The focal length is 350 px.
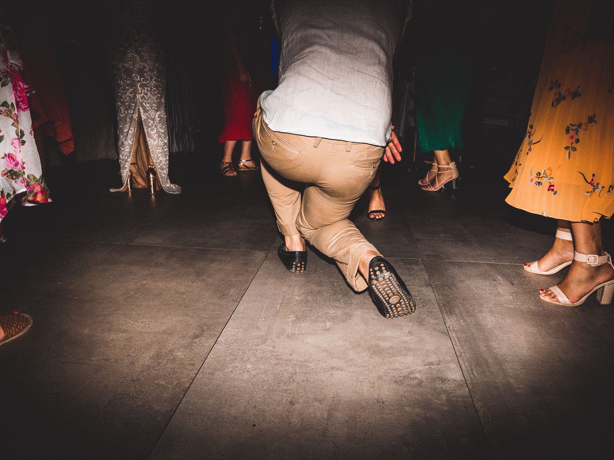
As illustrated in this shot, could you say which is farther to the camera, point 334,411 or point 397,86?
point 397,86

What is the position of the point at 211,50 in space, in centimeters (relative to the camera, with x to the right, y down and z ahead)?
(-136, -257, 503)

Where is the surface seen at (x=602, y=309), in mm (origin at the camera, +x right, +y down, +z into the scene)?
(1097, 296, 1292)

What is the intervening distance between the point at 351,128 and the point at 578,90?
84 cm

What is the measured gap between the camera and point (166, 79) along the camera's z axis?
9.75 feet

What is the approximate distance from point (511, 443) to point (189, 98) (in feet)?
13.1

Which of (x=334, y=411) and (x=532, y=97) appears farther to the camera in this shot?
(x=532, y=97)

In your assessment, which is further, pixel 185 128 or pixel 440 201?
pixel 185 128

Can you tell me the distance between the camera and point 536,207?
1.32m

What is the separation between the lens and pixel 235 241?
1925mm

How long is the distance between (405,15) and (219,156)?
4.22 meters

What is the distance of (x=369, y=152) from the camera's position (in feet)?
3.50

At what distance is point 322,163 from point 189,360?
2.29 ft

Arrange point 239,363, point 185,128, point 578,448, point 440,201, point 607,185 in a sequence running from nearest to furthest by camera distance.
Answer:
1. point 578,448
2. point 239,363
3. point 607,185
4. point 440,201
5. point 185,128

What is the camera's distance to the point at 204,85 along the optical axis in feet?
17.4

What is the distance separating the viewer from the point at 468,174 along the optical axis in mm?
3799

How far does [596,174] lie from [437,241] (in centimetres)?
83

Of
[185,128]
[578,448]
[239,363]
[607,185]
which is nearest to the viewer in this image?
[578,448]

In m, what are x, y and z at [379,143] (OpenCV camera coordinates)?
(0.22, -0.26, 1.05)

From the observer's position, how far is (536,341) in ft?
3.64

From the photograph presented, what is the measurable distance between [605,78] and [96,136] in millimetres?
4845

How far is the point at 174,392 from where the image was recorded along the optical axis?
2.93ft

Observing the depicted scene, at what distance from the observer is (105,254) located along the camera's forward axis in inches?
68.2
